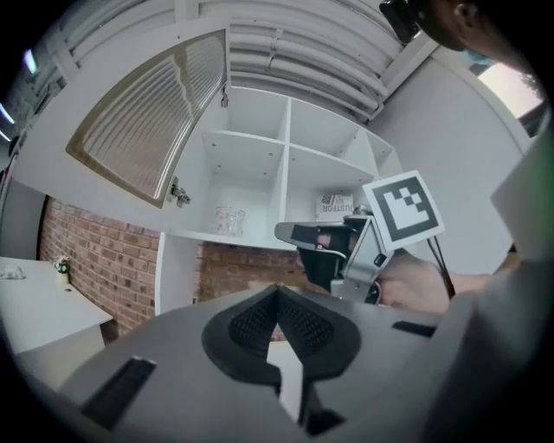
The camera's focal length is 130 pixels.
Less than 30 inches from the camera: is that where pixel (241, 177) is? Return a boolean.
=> true
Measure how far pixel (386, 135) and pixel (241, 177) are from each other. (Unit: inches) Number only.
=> 57.2
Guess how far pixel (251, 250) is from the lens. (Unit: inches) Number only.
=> 23.4
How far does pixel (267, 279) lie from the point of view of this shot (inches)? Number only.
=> 23.1
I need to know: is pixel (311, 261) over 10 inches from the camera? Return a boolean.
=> false
